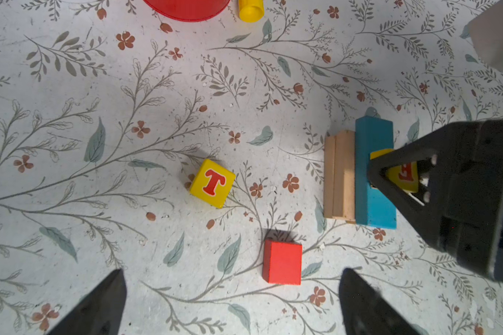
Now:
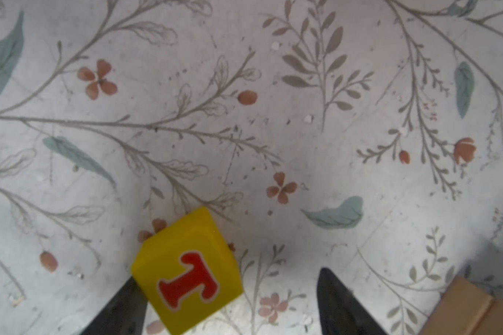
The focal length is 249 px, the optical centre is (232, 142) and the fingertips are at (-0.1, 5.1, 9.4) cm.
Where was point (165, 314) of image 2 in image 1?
[211, 200]
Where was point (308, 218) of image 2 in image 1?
[251, 144]
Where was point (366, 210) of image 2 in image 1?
[273, 129]
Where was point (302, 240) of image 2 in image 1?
[253, 154]
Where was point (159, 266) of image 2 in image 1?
[200, 183]
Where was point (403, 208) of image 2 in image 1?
[287, 121]
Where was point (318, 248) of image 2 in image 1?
[262, 154]
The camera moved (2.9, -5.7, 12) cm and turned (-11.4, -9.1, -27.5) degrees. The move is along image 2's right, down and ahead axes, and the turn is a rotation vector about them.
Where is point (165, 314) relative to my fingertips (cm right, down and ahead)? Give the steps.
In image 1: (211, 200)
Lens distortion: small
Without the rotation = (211, 200) rotated by (11.4, 9.1, 27.5) degrees = (237, 144)
Disparity in y = 144 − 314 = -170 px
Pixels from centre = 144 − 142 = 2 px
Depth = (focal length × move down − pixels from centre × move ahead) ÷ disparity = (249 × (-5.7) − 2 × 12) ÷ (-170) = (-1419.3 − 24) ÷ (-170) = -1443.3 ÷ (-170) = 8.5 cm
Right of the camera ≈ -2.3 cm
Down from the camera ≈ 5.5 cm
From the fingertips = (right, down, depth) − fingertips = (-2.3, 5.5, 8.5) − (-0.1, 5.1, 9.4) = (-2.2, 0.4, -0.9) cm
Between the fingers? maybe
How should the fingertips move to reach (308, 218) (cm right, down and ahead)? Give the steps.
In image 1: (251, 144)
Lens distortion: small
Without the rotation = (251, 144) rotated by (11.4, 9.1, 27.5) degrees = (300, 114)
Disparity in y = 114 − 218 = -104 px
Pixels from centre = 114 − 142 = -28 px
Depth = (focal length × move down − pixels from centre × move ahead) ÷ disparity = (249 × (-5.7) − (-28) × 12) ÷ (-104) = (-1419.3 − (-336)) ÷ (-104) = -1083.3 ÷ (-104) = 10.4 cm
Right of the camera ≈ 3.2 cm
Down from the camera ≈ 3.0 cm
From the fingertips = (right, down, depth) − fingertips = (3.2, 3.0, 10.4) − (-0.1, 5.1, 9.4) = (3.3, -2.1, 1.0) cm
Between the fingers? no
